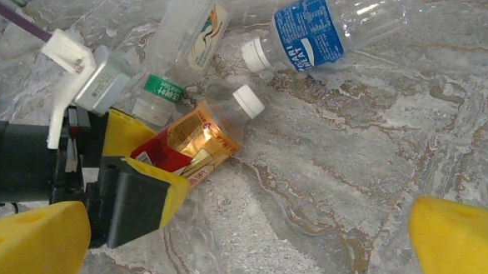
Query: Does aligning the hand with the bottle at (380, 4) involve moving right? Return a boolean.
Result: True
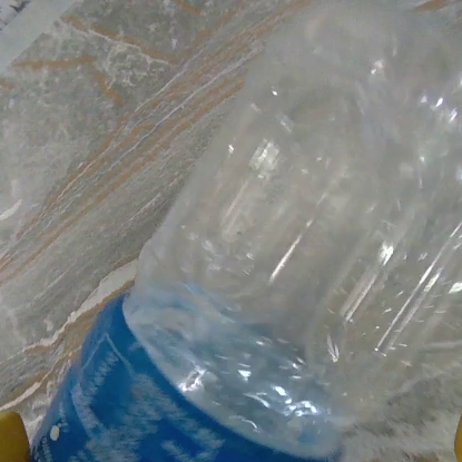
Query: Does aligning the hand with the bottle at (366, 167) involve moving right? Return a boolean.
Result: True
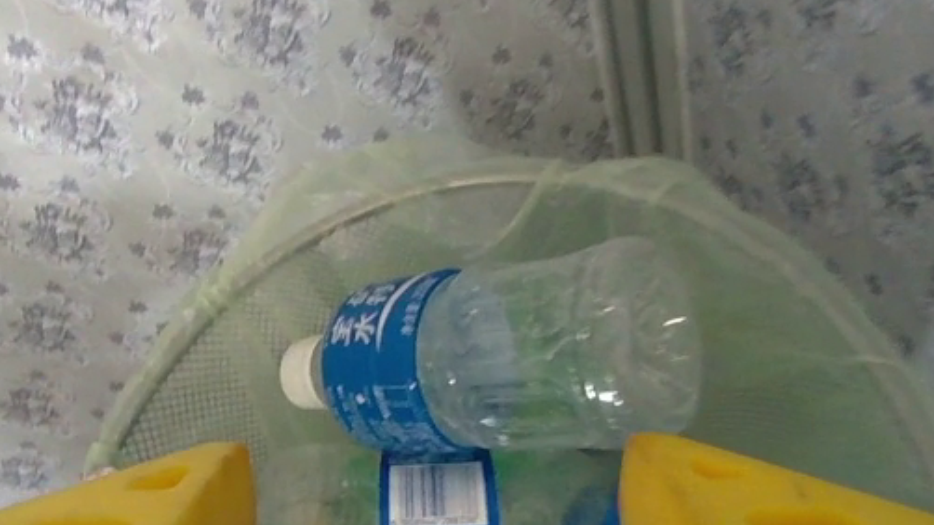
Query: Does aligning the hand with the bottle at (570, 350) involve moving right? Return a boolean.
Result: True
